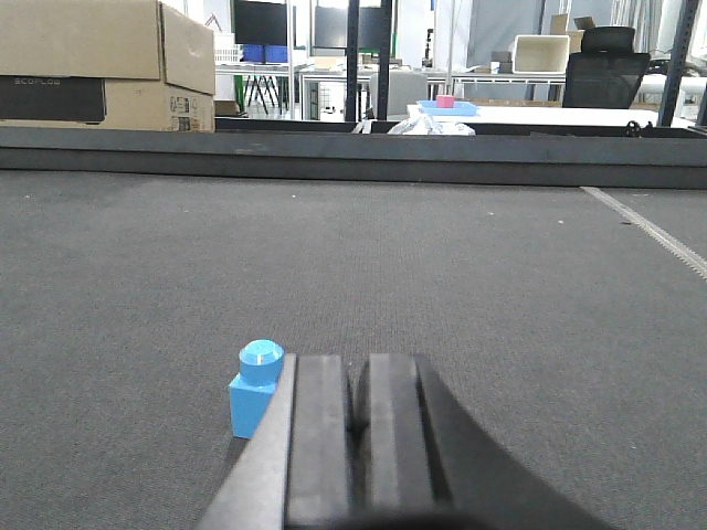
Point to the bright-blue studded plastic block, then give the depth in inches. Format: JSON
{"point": [255, 388], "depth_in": 12.8}

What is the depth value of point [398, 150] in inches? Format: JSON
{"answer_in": 35.9}

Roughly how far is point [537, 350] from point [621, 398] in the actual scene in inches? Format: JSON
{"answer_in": 2.8}

